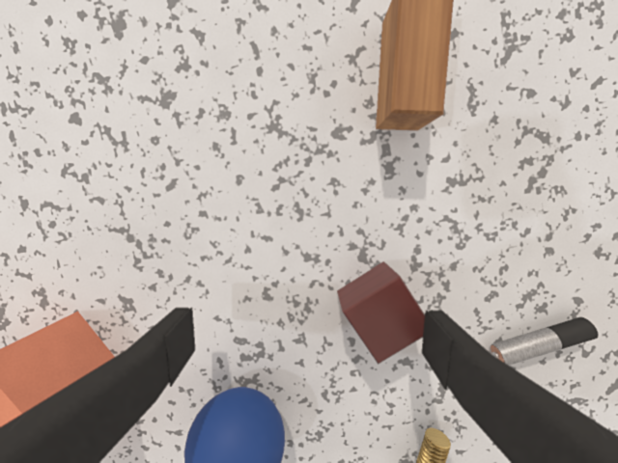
[request] Before grasping, in my camera's picture, do I need to go up or down to point straight at the point at x=205, y=399?
a: down
b: up
[reply] a: down
[request] Does the cube at x=382, y=312 lie closer than 1 cm to the tips of the claw?
a: Yes
b: No
[reply] b: No
[request] Estimate the left/right move needed to align the gripper with the battery.
a: left by 11 cm
b: right by 11 cm
[reply] b: right by 11 cm
[request] Please state the horizontal and vertical adjustment that aligns the gripper's axis with the block at x=47, y=364.
a: left by 11 cm and down by 2 cm
b: right by 11 cm and down by 2 cm
[reply] a: left by 11 cm and down by 2 cm
[request] For the block at x=413, y=64, what's the left/right correction for the gripper?
a: right by 4 cm
b: left by 4 cm
[reply] a: right by 4 cm
[request] Tell me the sideways distance I'd have to cover to line up with the ball.
a: left by 3 cm
b: right by 3 cm
[reply] a: left by 3 cm
[request] How much should the hand move in the plane perpendicular to the gripper's axis to point right at the point at x=315, y=233?
a: right by 0 cm and up by 3 cm
b: right by 0 cm and down by 3 cm
[reply] a: right by 0 cm and up by 3 cm
